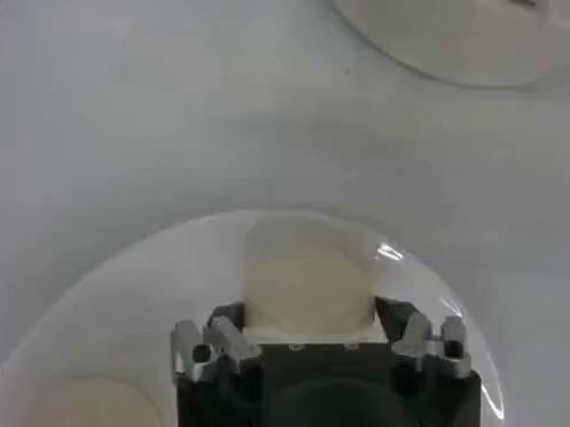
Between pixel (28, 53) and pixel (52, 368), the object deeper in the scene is pixel (28, 53).
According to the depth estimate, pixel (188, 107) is ten inches from the camera.
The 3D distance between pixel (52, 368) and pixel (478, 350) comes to ten inches.
